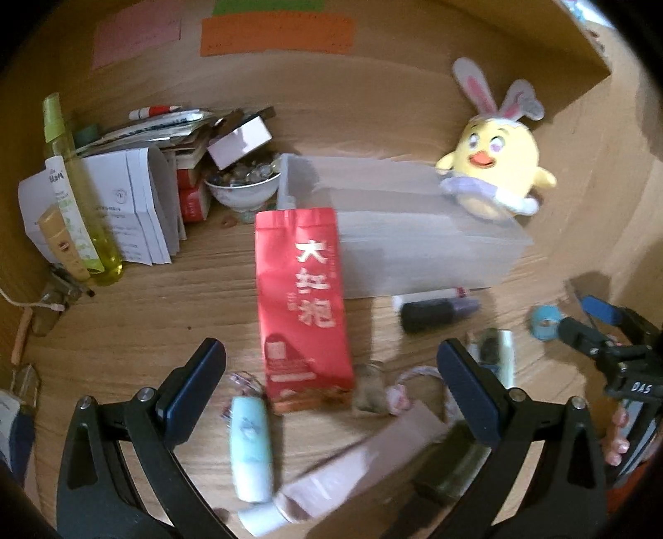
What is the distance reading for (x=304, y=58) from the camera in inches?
10.14

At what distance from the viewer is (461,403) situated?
0.077m

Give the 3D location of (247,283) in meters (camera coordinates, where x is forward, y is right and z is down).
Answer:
(0.234, -0.080, 0.015)

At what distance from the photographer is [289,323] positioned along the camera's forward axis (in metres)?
0.153

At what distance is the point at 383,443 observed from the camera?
0.130 metres

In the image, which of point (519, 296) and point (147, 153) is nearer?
point (147, 153)

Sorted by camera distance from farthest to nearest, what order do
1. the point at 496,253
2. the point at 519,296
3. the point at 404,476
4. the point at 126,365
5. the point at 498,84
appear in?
1. the point at 498,84
2. the point at 519,296
3. the point at 496,253
4. the point at 126,365
5. the point at 404,476

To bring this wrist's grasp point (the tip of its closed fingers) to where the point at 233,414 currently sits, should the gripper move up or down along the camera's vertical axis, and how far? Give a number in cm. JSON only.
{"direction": "down", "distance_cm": 5.7}

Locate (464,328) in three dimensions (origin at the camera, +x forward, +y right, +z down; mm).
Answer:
(216, 128, 58)

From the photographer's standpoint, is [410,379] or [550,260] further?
[550,260]

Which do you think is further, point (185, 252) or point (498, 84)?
point (498, 84)

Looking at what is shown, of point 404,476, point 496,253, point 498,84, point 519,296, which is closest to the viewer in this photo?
point 404,476

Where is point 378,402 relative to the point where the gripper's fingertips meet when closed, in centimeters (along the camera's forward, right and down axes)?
(2.3, 3.3, 5.7)

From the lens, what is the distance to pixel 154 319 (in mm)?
189

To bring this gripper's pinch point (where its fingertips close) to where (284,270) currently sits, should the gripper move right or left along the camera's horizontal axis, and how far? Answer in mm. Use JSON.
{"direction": "left", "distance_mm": 30}

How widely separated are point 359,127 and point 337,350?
1.096 feet

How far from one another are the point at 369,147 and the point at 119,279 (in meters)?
0.401

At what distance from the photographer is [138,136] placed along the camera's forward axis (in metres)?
0.172

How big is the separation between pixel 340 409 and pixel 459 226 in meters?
0.303

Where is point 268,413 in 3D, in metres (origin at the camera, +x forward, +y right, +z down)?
(0.151, -0.043, 0.100)

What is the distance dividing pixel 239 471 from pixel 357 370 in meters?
0.107

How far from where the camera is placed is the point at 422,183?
0.324 m

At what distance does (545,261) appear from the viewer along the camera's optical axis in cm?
31.3

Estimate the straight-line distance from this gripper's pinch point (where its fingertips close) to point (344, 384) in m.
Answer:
0.043

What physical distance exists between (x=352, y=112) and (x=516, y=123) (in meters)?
0.266

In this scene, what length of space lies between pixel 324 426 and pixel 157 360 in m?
0.141

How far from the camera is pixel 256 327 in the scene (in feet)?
0.658
